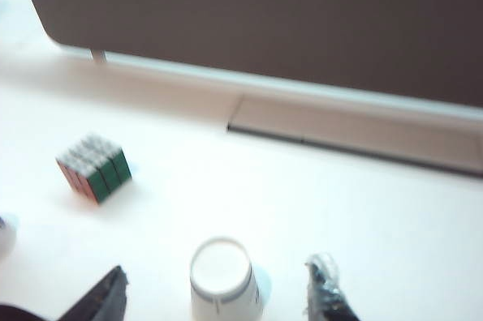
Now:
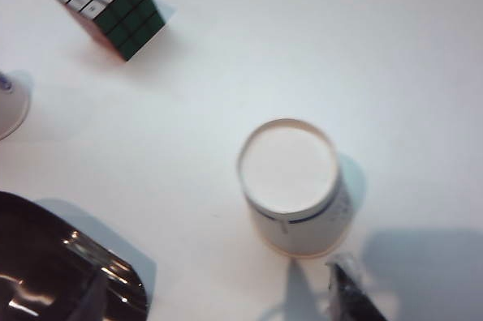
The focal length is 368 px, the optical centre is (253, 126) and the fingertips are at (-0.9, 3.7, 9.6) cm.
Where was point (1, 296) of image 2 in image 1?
out of view
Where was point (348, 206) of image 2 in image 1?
[259, 298]
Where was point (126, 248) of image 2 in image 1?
out of view
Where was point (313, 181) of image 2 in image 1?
[236, 272]
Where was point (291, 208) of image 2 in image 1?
[223, 289]
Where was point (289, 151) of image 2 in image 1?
[222, 257]
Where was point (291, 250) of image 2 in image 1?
out of view
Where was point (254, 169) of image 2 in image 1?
[200, 268]
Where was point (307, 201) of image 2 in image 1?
[232, 284]
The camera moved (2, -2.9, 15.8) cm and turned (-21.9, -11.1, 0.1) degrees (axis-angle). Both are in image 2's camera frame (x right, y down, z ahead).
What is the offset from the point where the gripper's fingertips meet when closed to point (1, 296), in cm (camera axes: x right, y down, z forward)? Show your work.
Match in image 1: out of view, so can't triangulate
Depth by eye ≈ 23.9 cm
Right of the camera = (x - centre x) · depth / focal length = (1 - 253) · 23.9 / 368 = -16.4 cm
Down from the camera = (y - centre y) · depth / focal length = (296 - 126) · 23.9 / 368 = 11.0 cm
Offset = (right, down, depth) - fingertips = (-16.4, 11.0, 23.9) - (-0.9, 3.7, 9.6) = (-15.5, 7.3, 14.3) cm
Between the fingers? no
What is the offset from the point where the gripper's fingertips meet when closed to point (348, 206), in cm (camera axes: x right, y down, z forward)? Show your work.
Match in image 1: (259, 298)
Lens distortion: small
Corrected for the turn = (259, 298) rotated by (21.9, 11.1, -0.1) degrees = (328, 148)
Disparity in y = 148 - 206 = -58 px
Pixels from centre = 148 - 126 = 22 px
Depth = (focal length · move down - pixels from centre · move ahead) / disparity = (368 · (-2.9) - 22 · 15.8) / (-58) = (-1067.2 - 347.6) / (-58) = -1414.8 / (-58) = 24.4 cm
Right of the camera = (x - centre x) · depth / focal length = (348 - 253) · 24.4 / 368 = 6.3 cm
Down from the camera = (y - centre y) · depth / focal length = (206 - 126) · 24.4 / 368 = 5.3 cm
Offset = (right, down, depth) - fingertips = (6.3, 5.3, 24.4) - (-0.9, 3.7, 9.6) = (7.2, 1.6, 14.8) cm
Between the fingers? no
